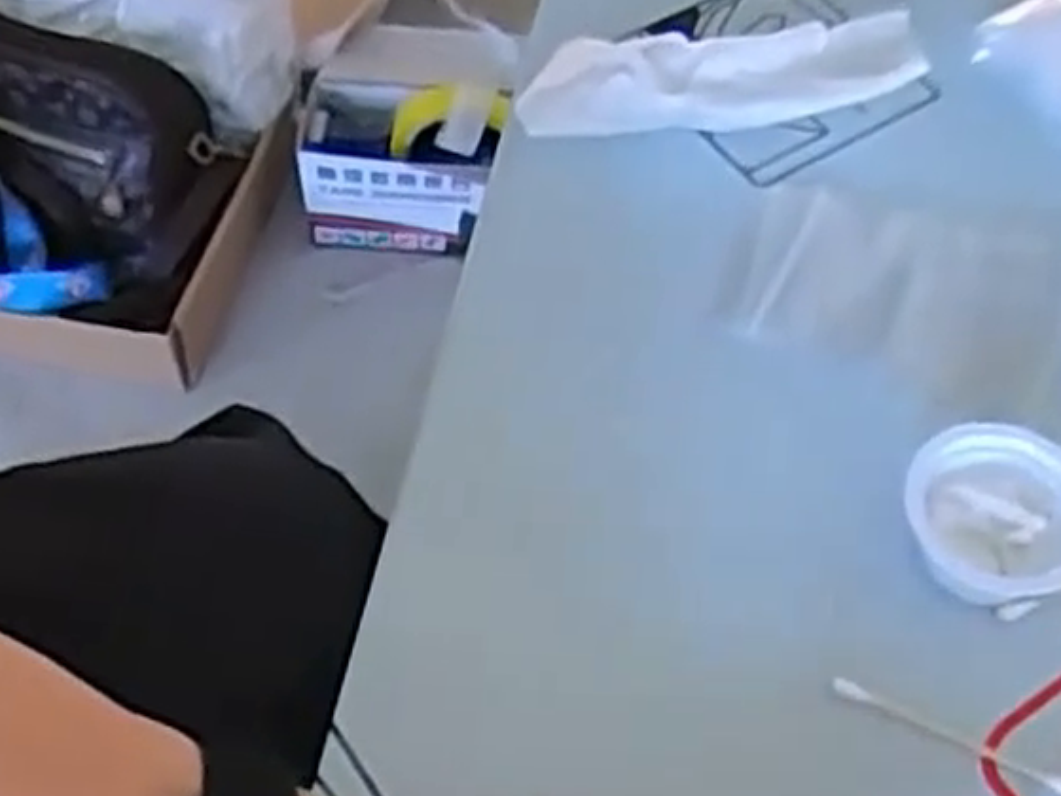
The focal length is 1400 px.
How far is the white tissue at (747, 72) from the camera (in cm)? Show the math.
Edge pixels: (516, 103), (929, 62)
Actual size ≈ 15.1 cm
Size in the image = √((929 - 516)² + (103 - 62)²) = 415 px
Depth = focal length × actual size / size in the image = 1400 × 15.1 / 415 = 50.9 cm
